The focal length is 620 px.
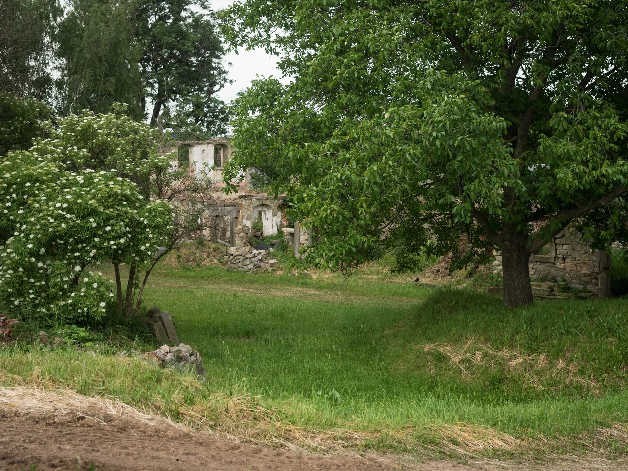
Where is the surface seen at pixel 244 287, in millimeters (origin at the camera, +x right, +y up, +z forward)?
(-2411, -1828, 21704)

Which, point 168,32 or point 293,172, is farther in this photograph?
point 168,32

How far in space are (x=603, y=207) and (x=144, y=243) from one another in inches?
333

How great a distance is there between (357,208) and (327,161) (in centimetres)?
89

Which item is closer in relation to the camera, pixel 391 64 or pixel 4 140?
pixel 391 64

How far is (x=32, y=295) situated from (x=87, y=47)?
67.1 feet

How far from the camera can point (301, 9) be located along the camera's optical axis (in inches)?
447

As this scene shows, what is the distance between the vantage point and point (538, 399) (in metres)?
9.12

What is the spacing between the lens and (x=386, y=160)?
897cm

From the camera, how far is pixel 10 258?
10104mm

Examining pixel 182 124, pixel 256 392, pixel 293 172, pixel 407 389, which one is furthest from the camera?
pixel 182 124

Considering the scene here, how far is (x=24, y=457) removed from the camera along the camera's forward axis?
402 cm

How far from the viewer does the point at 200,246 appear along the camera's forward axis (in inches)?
1049

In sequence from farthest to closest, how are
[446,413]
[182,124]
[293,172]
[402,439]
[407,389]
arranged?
[182,124] > [293,172] > [407,389] > [446,413] > [402,439]

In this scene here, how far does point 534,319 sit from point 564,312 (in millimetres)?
626

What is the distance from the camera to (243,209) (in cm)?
3102

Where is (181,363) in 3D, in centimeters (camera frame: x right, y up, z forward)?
(-195, -188, 915)

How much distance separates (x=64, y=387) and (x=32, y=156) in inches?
266

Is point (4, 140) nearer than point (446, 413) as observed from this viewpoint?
No

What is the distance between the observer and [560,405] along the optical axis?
734 cm

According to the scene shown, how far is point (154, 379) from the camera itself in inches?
260

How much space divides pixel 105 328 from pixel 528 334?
7388 mm

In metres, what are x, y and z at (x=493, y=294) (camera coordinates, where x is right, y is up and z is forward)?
(5.08, -1.67, 17.51)
